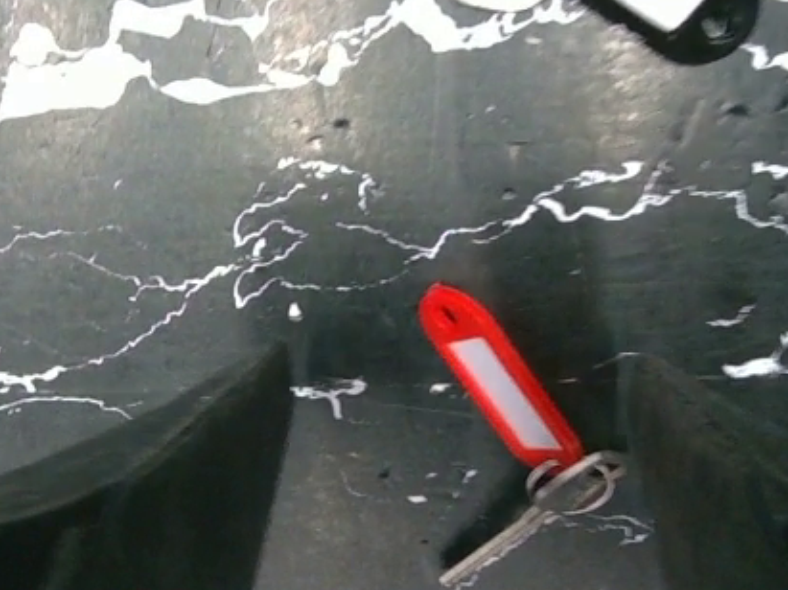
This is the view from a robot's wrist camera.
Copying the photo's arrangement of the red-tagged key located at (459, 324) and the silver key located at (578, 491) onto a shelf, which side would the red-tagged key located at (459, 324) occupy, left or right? left
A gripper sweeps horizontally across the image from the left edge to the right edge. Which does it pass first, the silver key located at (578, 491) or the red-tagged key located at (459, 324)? the red-tagged key
